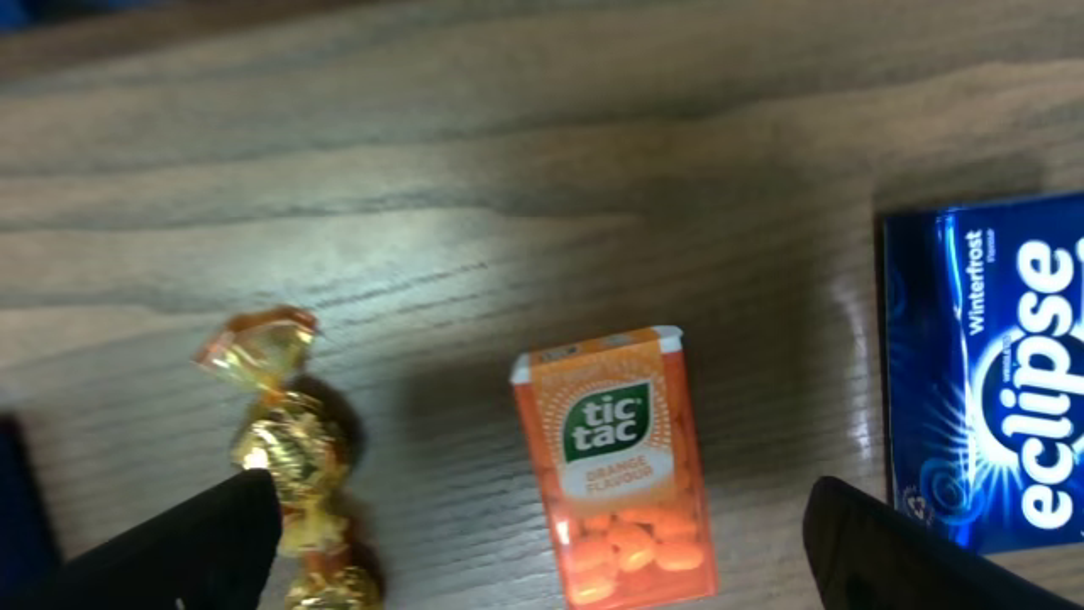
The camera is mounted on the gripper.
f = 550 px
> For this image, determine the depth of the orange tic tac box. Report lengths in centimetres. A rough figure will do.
12
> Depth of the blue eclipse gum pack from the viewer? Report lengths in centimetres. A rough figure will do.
11
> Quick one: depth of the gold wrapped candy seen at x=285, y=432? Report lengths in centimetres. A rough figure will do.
12
